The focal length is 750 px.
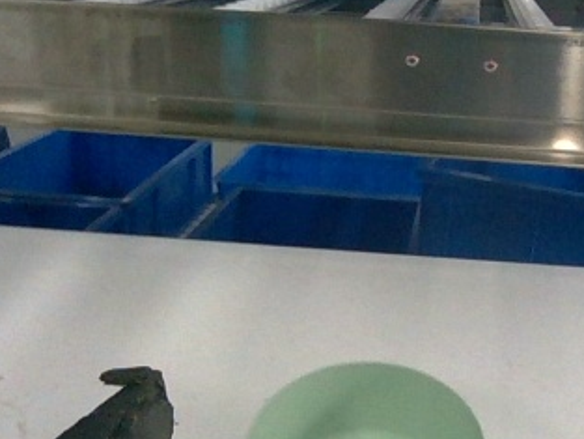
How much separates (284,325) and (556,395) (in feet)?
0.622

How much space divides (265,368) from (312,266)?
0.124 metres

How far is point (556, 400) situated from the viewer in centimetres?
44.8

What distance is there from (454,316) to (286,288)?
4.98 inches

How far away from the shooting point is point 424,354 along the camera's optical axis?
1.624ft

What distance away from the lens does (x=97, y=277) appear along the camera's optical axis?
23.31 inches

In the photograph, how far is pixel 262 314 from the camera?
0.543m

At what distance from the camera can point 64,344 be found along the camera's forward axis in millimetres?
525

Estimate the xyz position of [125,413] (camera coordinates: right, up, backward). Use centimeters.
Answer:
(-1.9, -2.3, -9.1)

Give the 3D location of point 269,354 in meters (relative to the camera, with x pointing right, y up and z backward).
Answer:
(-0.013, -0.089, -0.503)

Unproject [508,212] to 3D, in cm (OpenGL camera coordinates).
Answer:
(23.9, 0.8, -80.6)

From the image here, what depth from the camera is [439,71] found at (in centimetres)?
54.3

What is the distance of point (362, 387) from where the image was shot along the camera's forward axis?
418mm

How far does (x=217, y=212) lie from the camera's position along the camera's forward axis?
124.5 centimetres

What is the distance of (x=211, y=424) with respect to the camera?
44.6 centimetres

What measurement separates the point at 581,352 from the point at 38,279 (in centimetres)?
40.0
